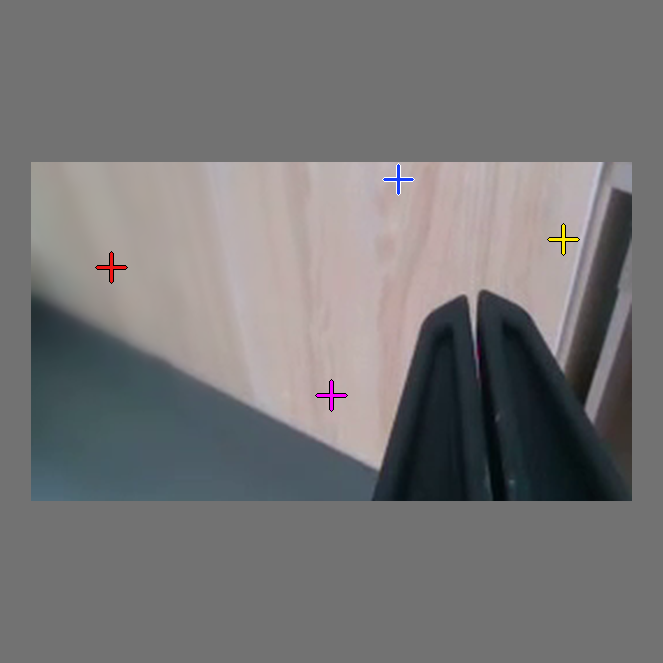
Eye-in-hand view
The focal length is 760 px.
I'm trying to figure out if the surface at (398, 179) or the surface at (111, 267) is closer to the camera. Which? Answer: surface at (398, 179)
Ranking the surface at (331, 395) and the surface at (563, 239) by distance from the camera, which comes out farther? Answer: surface at (331, 395)
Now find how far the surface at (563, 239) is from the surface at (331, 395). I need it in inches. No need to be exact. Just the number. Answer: 15
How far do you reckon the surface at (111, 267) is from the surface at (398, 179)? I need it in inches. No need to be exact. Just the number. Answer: 18
